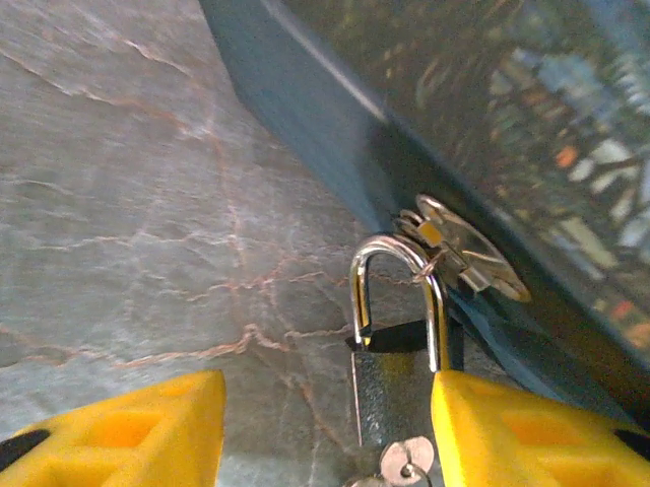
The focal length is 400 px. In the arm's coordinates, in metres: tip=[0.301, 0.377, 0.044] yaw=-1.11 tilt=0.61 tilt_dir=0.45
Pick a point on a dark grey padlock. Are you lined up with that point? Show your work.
Dark grey padlock: at (401, 391)
Spot straight below the gripper: (330, 370)
Error right in the picture: about 0.020 m
Error up in the picture: about -0.004 m
Picture right, in the arm's axes = (cos(yaw), sin(yaw)) = (cos(-1.11), sin(-1.11)) = (0.445, -0.896)
Picture up, in the arm's axes = (-sin(yaw), cos(yaw)) = (0.896, 0.445)
Move = error right * picture right + error up * picture up = 0.020 * (0.445, -0.896) + (-0.004) * (0.896, 0.445) = (0.005, -0.020) m
New position = tip + move = (0.301, 0.377) + (0.005, -0.020) = (0.306, 0.357) m
Distance to move = sqrt(0.005^2 + (-0.020)^2) = 0.021 m
Lined up (within 0.02 m)? 0.021 >= 0.02, so no
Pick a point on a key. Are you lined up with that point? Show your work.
Key: at (407, 462)
Spot straight below the gripper: (330, 370)
Error right in the picture: about 0.022 m
Error up in the picture: about -0.025 m
Picture right, in the arm's axes = (cos(yaw), sin(yaw)) = (cos(-1.11), sin(-1.11)) = (0.445, -0.896)
Picture up, in the arm's axes = (-sin(yaw), cos(yaw)) = (0.896, 0.445)
Move = error right * picture right + error up * picture up = 0.022 * (0.445, -0.896) + (-0.025) * (0.896, 0.445) = (-0.013, -0.031) m
New position = tip + move = (0.301, 0.377) + (-0.013, -0.031) = (0.288, 0.346) m
Distance to move = sqrt((-0.013)^2 + (-0.031)^2) = 0.034 m
Lined up (within 0.02 m)? 0.034 >= 0.02, so no
